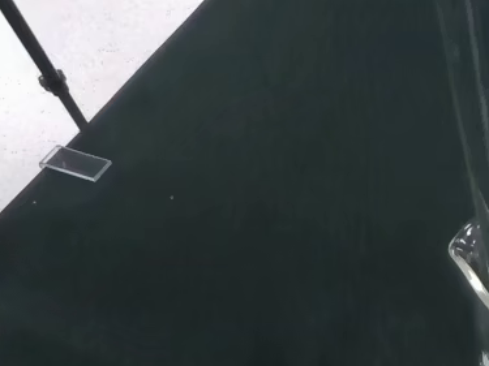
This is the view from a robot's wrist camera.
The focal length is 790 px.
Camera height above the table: 32.1 centimetres
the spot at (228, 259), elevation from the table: 0.0 centimetres
